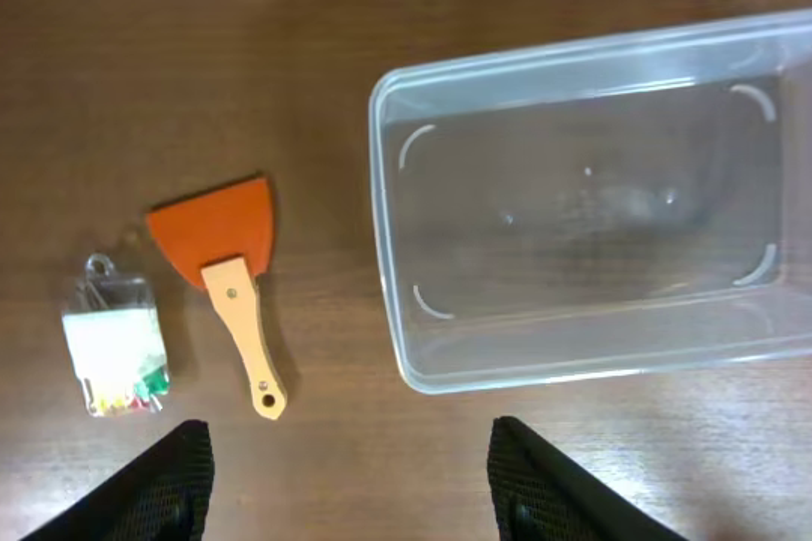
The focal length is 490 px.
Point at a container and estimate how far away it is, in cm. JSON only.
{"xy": [602, 170], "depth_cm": 36.2}
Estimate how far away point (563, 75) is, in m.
0.341
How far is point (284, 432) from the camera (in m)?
0.401
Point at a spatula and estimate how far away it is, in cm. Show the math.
Location: (211, 230)
Endpoints: (204, 194), (273, 419)
Size in the image = √((273 - 204)² + (419 - 194)²) = 235 px
Real size ≈ 18.1 cm
Distance from the camera = focal length × real size / size in the image = 490 × 18.1 / 235 = 37.7 cm
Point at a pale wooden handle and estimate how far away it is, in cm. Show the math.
Location: (230, 286)
Endpoints: (221, 263), (281, 412)
Size in the image = √((281 - 221)² + (412 - 263)²) = 161 px
Real size ≈ 12.5 cm
Distance from the camera = focal length × real size / size in the image = 490 × 12.5 / 161 = 38.0 cm
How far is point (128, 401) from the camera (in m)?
0.372
